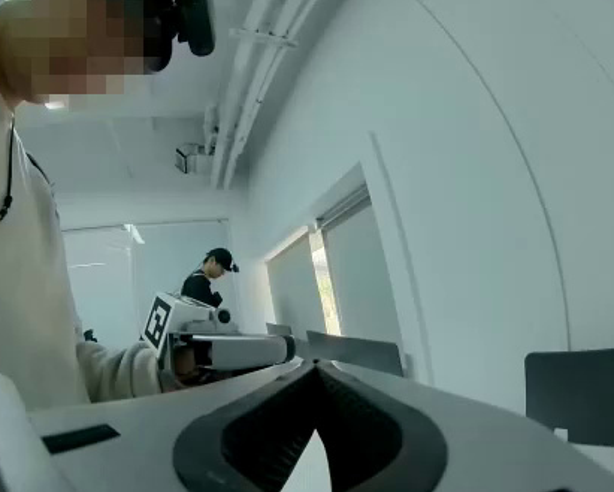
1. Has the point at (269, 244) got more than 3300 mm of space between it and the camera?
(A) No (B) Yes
A
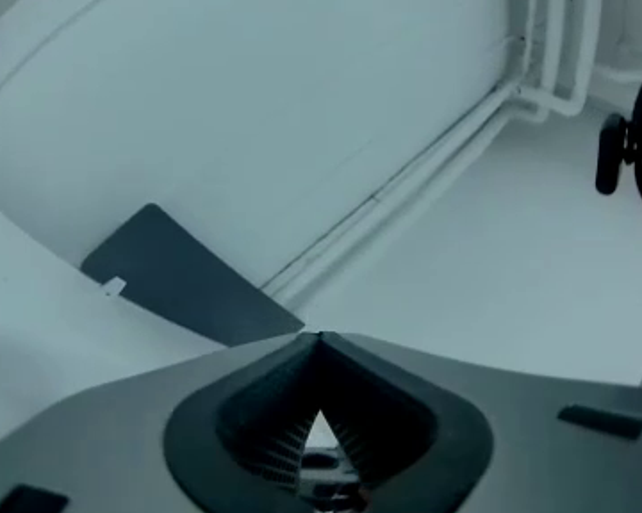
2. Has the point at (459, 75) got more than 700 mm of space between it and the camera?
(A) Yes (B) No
A
